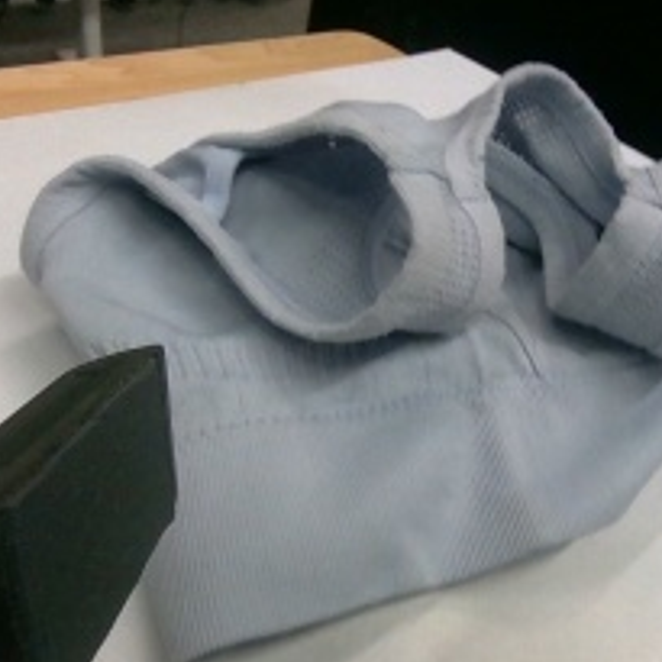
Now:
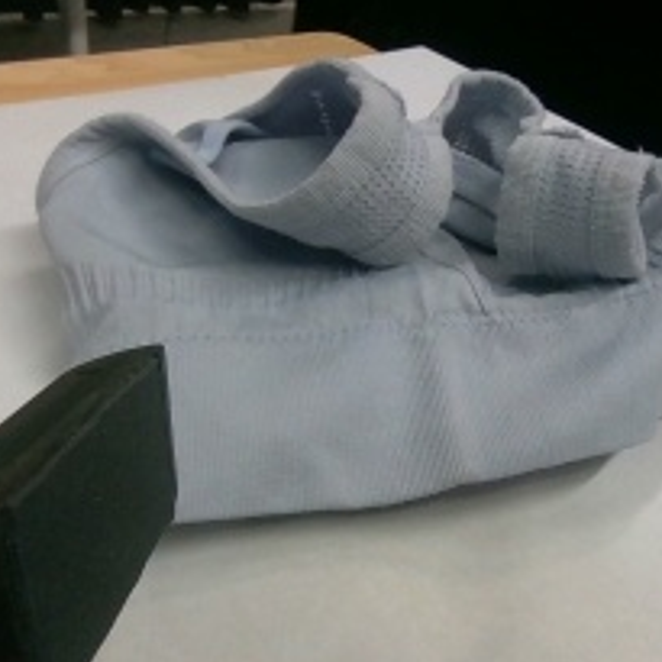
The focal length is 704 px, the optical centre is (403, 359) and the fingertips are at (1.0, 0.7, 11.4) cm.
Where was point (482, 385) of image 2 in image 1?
[544, 449]
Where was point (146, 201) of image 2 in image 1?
[148, 247]
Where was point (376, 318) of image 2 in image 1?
[435, 383]
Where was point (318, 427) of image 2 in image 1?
[377, 505]
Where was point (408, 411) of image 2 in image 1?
[472, 480]
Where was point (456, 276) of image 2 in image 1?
[508, 338]
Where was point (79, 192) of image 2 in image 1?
[74, 247]
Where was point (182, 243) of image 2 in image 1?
[197, 296]
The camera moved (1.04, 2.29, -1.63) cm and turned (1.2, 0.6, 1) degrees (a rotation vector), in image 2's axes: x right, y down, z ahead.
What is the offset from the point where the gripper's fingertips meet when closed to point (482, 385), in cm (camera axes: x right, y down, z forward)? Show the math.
Match in image 1: (544, 449)
Lens distortion: small
Without the rotation = (544, 449) rotated by (-1.2, -0.6, -1) degrees = (538, 461)
Shift in y = 461 - 385 = 76 px
Pixels from centre = 461 - 359 = 102 px
Depth = (focal length · move down - pixels from centre · move ahead) / shift = (704 · 2.29 - 102 · (-1.63)) / 76 = (1612.16 - (-166.26)) / 76 = 1778.42 / 76 = 23.4 cm
Right of the camera = (x - centre x) · depth / focal length = (482 - 403) · 23.4 / 704 = 2.6 cm
Down from the camera = (y - centre y) · depth / focal length = (385 - 359) · 23.4 / 704 = 0.9 cm
Offset = (right, down, depth) - fingertips = (2.6, 0.9, 23.4) - (1.0, 0.7, 11.4) = (1.6, 0.2, 12.0) cm
Between the fingers? no
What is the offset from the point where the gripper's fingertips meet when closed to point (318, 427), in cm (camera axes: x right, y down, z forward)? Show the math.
Match in image 1: (377, 505)
Lens distortion: small
Without the rotation = (377, 505) rotated by (-1.2, -0.6, -1) degrees = (372, 521)
Shift in y = 521 - 427 = 94 px
Pixels from centre = 521 - 359 = 162 px
Depth = (focal length · move down - pixels from centre · move ahead) / shift = (704 · 2.29 - 162 · (-1.63)) / 94 = (1612.16 - (-264.06)) / 94 = 1876.22 / 94 = 20.0 cm
Right of the camera = (x - centre x) · depth / focal length = (318 - 403) · 20.0 / 704 = -2.4 cm
Down from the camera = (y - centre y) · depth / focal length = (427 - 359) · 20.0 / 704 = 1.9 cm
Offset = (right, down, depth) - fingertips = (-2.4, 1.9, 20.0) - (1.0, 0.7, 11.4) = (-3.4, 1.2, 8.6) cm
Between the fingers? no
